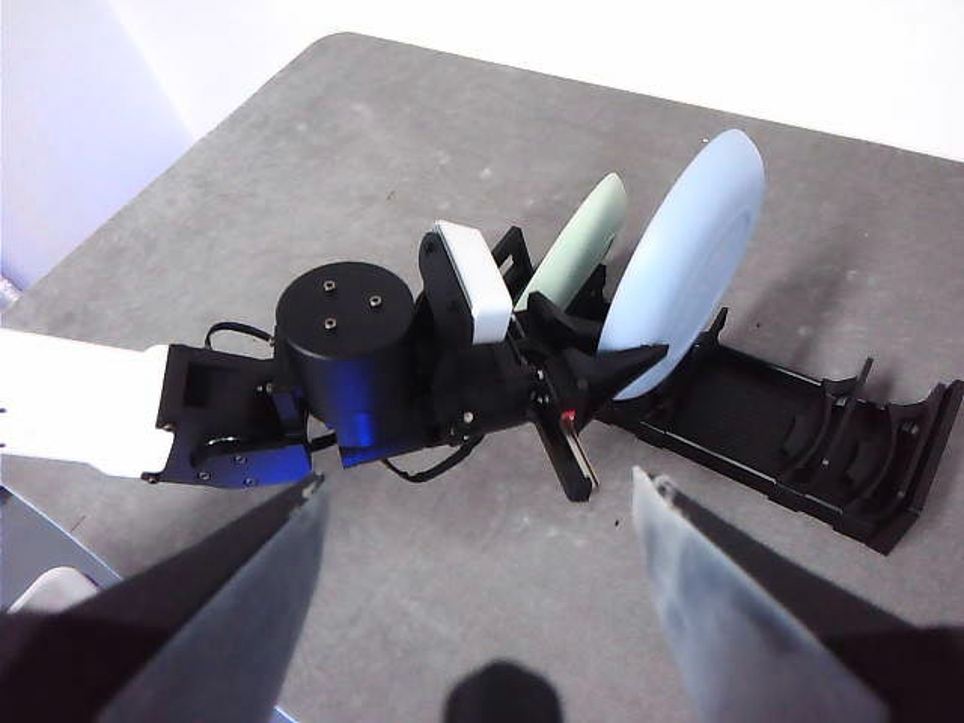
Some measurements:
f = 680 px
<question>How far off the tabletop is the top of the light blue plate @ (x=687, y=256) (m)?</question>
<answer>0.289</answer>
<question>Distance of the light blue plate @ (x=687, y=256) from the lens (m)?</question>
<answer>0.360</answer>
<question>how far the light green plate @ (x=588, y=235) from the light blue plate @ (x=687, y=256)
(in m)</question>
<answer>0.147</answer>
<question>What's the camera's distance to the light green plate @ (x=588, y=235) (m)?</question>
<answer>0.499</answer>
